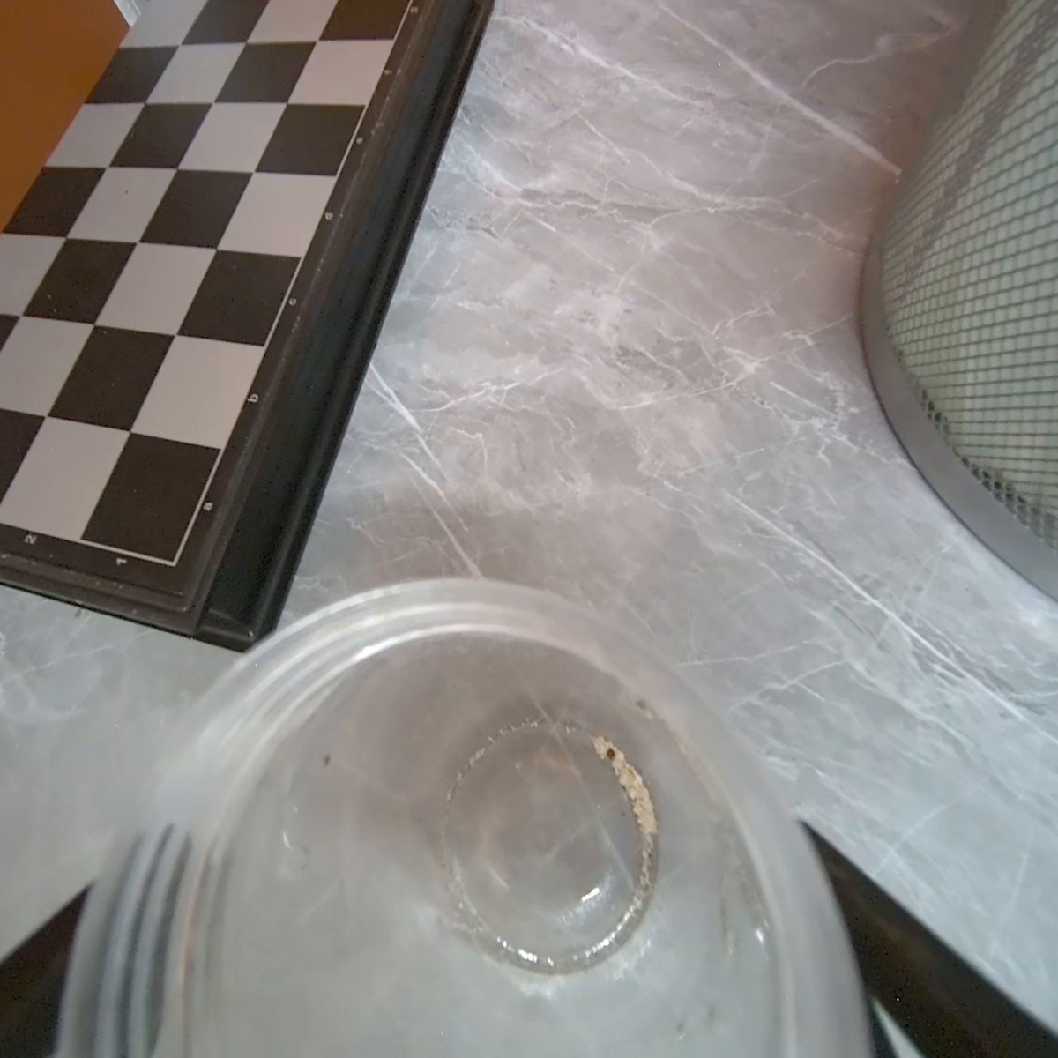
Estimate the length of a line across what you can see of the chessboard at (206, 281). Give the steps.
True size ≈ 16.0 cm
Edges: (13, 213), (373, 340)
Size in the image = √((373 - 13)² + (340 - 213)²) = 382 px
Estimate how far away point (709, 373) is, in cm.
20.4
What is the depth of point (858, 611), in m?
0.168
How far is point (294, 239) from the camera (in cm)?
21.0
